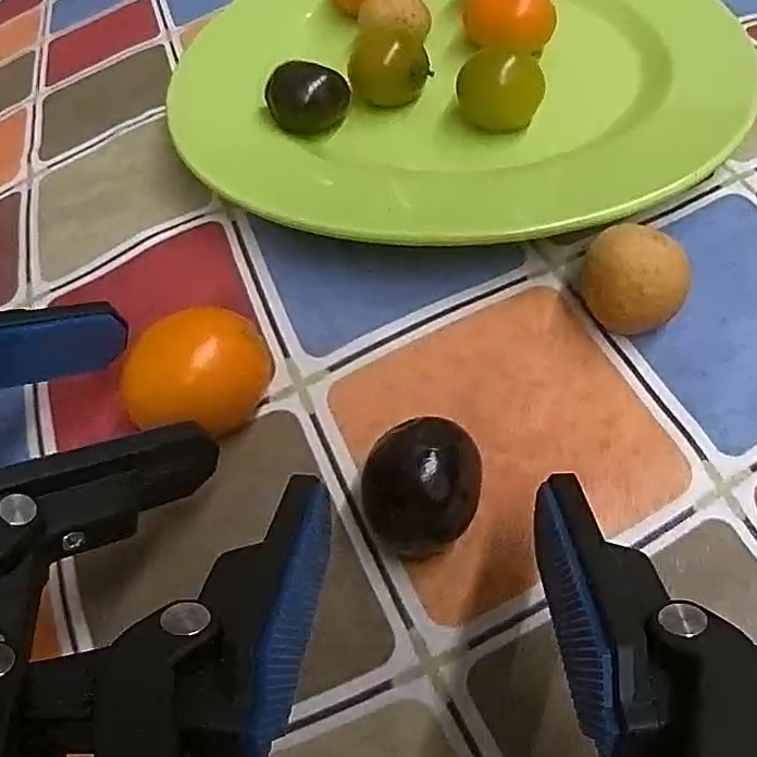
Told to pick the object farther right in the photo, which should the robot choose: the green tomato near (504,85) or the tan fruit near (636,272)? The tan fruit
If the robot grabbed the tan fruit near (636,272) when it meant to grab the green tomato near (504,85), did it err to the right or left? Right
